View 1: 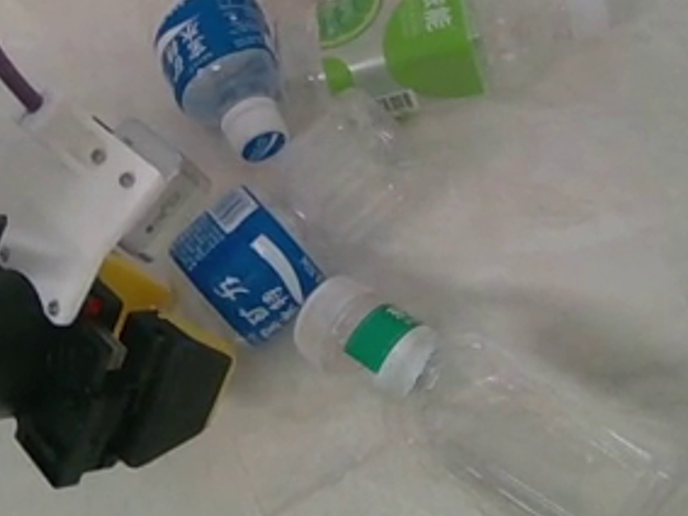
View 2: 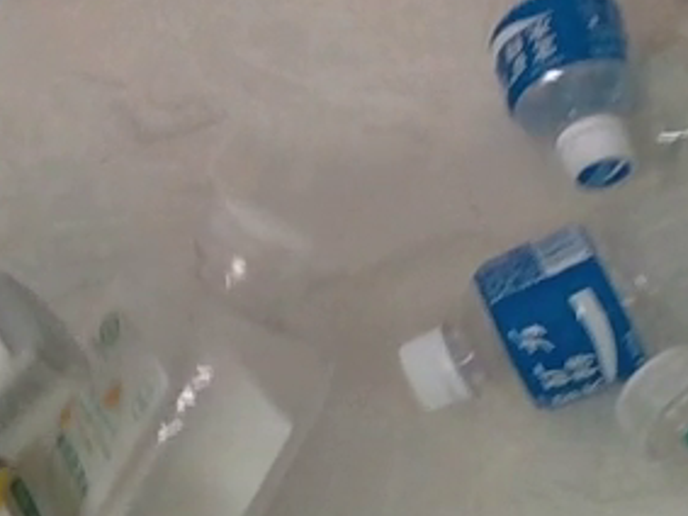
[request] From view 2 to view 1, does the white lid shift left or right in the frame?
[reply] left
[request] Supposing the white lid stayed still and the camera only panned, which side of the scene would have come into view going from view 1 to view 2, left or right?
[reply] left
